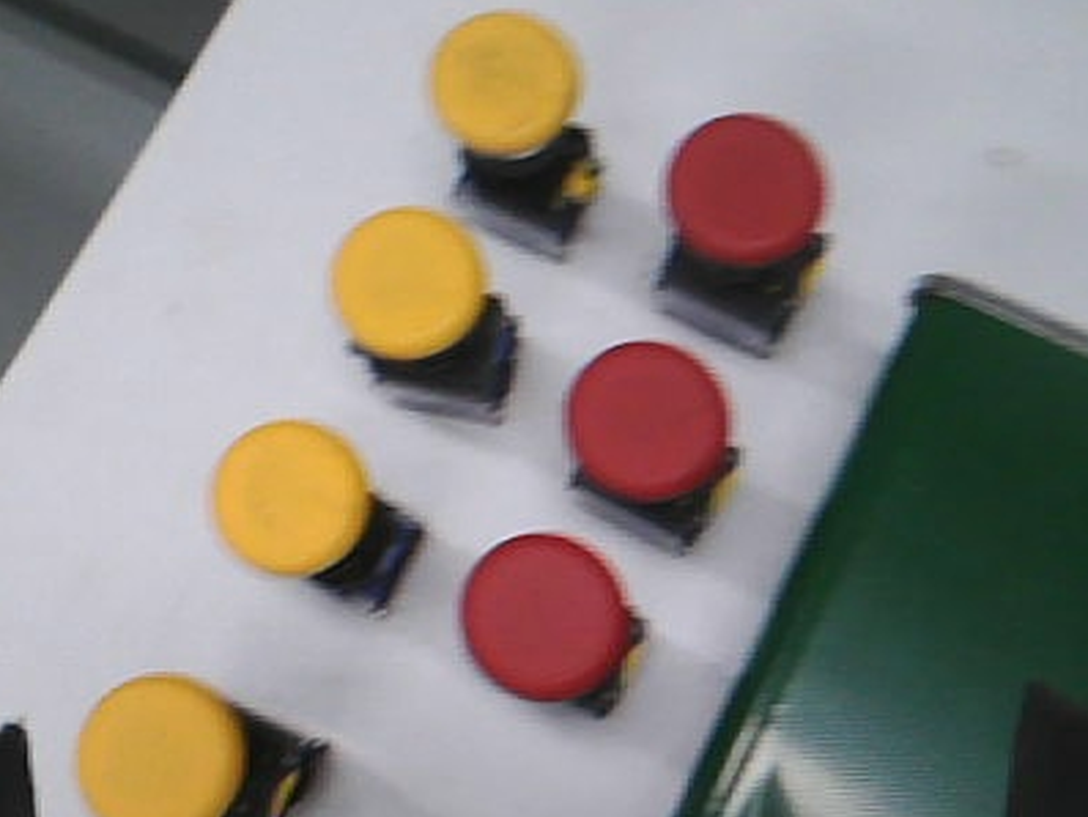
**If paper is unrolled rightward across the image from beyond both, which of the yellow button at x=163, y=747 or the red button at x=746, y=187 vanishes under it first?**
The yellow button.

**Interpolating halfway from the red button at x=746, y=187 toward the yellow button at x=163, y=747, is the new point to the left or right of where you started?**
Left.

